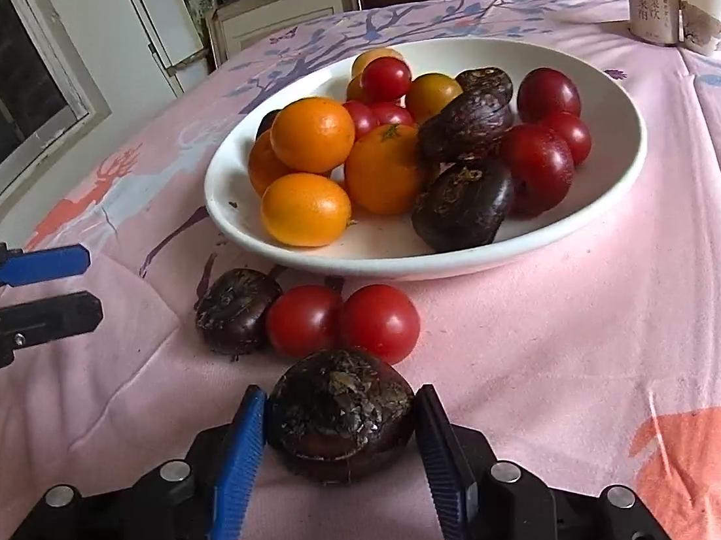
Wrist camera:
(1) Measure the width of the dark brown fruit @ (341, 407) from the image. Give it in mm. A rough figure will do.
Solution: ~42mm
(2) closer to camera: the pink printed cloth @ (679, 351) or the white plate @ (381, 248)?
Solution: the pink printed cloth
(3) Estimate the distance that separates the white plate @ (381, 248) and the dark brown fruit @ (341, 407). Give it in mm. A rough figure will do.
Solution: ~92mm
